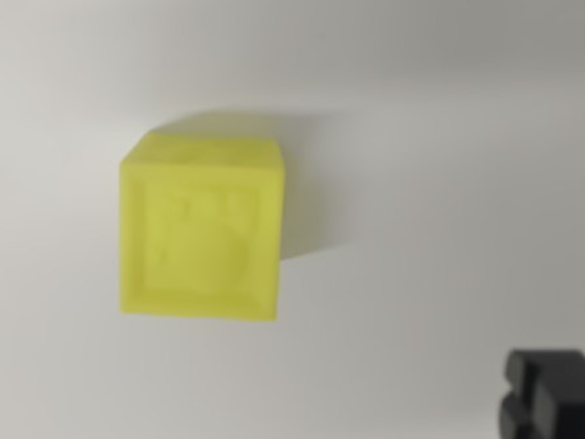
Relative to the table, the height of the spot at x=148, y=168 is 2 in.
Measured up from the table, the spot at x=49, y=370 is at 0 in.
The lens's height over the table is 10 in.
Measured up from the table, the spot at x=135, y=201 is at 2 in.
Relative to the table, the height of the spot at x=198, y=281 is 2 in.
